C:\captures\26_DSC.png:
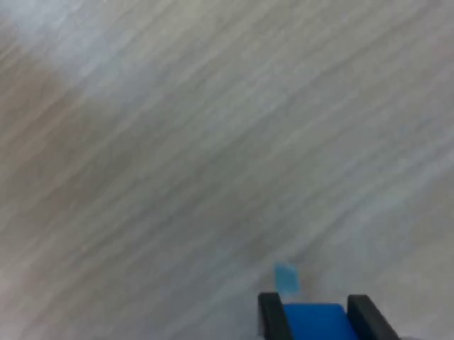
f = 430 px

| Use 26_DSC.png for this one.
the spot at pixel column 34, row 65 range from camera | 16.1 cm |
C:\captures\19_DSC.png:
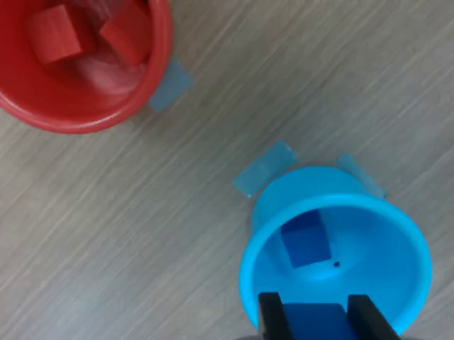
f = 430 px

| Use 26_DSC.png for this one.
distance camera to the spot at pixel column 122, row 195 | 17.5 cm |
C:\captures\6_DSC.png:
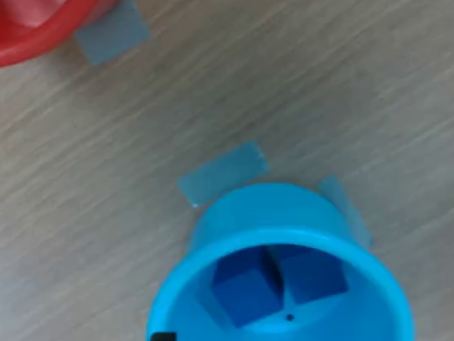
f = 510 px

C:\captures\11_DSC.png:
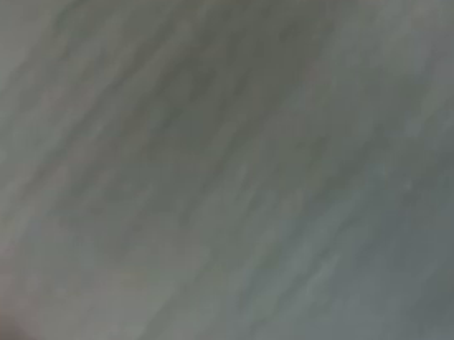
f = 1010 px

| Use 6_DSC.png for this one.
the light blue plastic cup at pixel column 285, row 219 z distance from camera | 19.3 cm |
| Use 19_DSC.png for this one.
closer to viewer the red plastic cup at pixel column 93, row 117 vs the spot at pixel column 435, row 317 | the red plastic cup at pixel column 93, row 117 |
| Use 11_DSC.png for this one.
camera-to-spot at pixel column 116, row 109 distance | 25.9 cm |
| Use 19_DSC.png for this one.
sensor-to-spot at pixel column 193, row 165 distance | 28.7 cm |
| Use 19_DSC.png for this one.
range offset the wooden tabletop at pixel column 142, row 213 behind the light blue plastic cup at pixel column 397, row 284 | 5.1 cm |
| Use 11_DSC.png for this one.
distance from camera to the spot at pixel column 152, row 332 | 28.2 cm |
